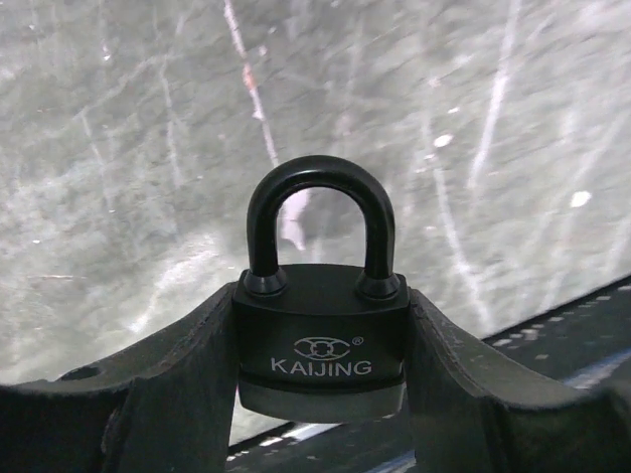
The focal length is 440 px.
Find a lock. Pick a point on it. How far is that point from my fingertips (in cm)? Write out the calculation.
Where the fingertips would meet: at (327, 295), depth ≈ 14.9 cm
Lock: at (320, 312), depth ≈ 12.3 cm
Ahead = object depth - fingertip depth = 12.3 - 14.9 = -2.6 cm
Right of the fingertips ≈ -0.1 cm
Down from the fingertips ≈ 0.2 cm
Straight-line distance = √(ahead² + right² + down²) = √((-2.6)² + (-0.1)² + 0.2²) = 2.6 cm
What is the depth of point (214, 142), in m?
0.185
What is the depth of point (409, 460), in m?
0.294
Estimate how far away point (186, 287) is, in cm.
20.5
